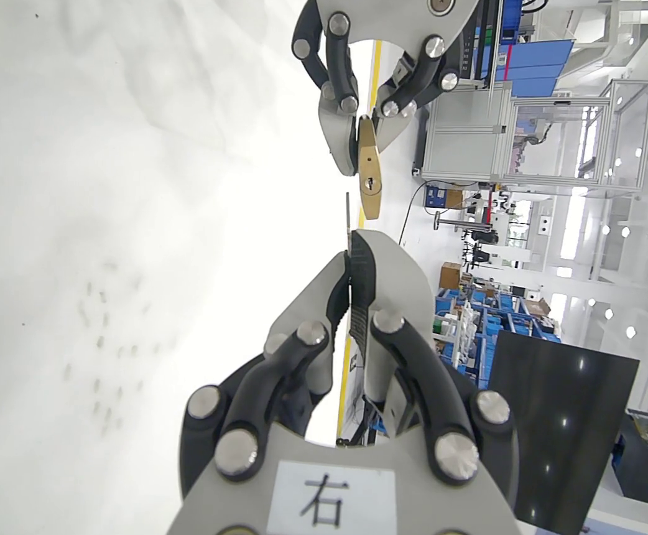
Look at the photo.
Prompt: I'd like to know the distance between the surface at (580, 181) and the lock near (369, 176). (in m) Answer in a sentence.
Response: The surface at (580, 181) and the lock near (369, 176) sit about 3.529 m from each other.

Prompt: What is the distance between the camera and the surface at (28, 428)? (in m) Answer in a sentence.
Response: The surface at (28, 428) lies at roughly 0.168 m from the camera.

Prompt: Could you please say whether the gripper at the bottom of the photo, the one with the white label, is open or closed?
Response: Closed, around a thin metal object.

Prompt: How much farther into the scene does the surface at (558, 464) lie than the lock near (369, 176)? (in m) Answer in a sentence.
Response: Depth-wise, the surface at (558, 464) exceeds the lock near (369, 176) by 1.672 m.

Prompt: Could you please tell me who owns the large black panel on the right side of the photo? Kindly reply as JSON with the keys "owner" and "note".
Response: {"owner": null, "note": "The photo does not show who owns the black panel, so I can't tell."}

Prompt: What's the camera's distance to the surface at (446, 116)? (in m) Answer in a sentence.
Response: The surface at (446, 116) appears at a camera distance of 2.947 m.

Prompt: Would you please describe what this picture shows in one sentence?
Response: Two robotic grippers face each other beside a white surface, one holding a brass-coloured lock cylinder and the other a thin metal piece that looks like a key, with a workshop in the background.

